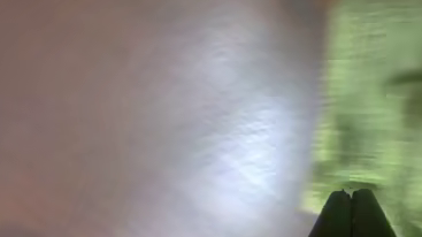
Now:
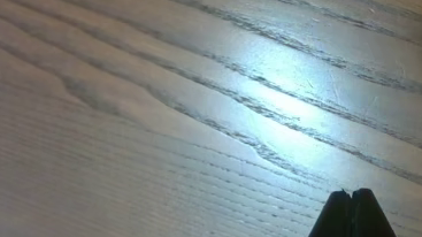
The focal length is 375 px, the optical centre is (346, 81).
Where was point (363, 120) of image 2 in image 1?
out of view
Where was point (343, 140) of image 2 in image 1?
out of view
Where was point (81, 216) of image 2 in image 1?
hidden
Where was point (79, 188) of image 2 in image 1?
hidden
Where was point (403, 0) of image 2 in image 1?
out of view
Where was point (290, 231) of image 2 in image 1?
out of view
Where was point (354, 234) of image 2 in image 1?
on the gripper
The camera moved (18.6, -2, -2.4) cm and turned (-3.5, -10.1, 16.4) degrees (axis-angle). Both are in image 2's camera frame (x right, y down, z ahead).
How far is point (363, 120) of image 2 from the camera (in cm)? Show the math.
Same point in image 1: out of view, so can't triangulate
Depth ~ 13.5 cm
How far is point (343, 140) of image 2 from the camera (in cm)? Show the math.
Same point in image 1: out of view, so can't triangulate
Depth ~ 14.1 cm
